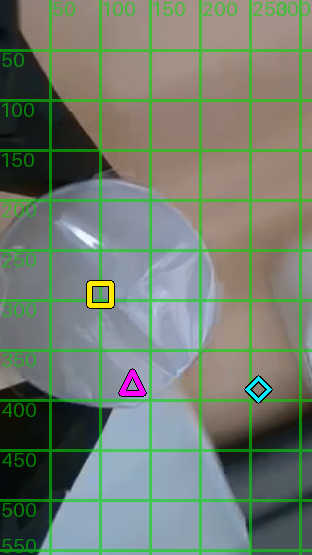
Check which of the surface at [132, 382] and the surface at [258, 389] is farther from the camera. the surface at [258, 389]
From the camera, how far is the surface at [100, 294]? 8.3 centimetres
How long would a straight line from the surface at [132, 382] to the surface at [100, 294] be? 1.9 centimetres
